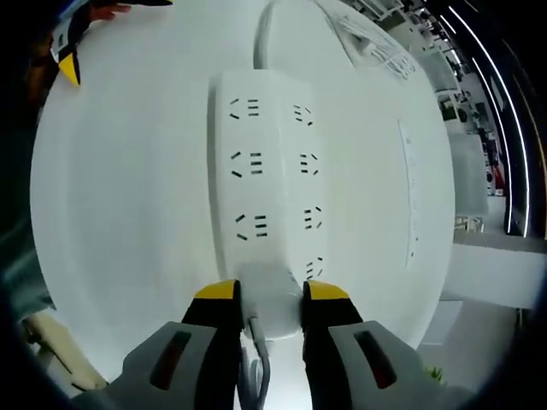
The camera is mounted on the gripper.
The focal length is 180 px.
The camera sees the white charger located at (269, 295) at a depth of 91 millimetres.
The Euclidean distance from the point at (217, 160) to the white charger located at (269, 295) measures 101 millimetres.
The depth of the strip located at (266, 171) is 131 millimetres.
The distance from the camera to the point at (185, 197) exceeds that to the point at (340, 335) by 81 millimetres.
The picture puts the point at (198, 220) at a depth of 143 millimetres.
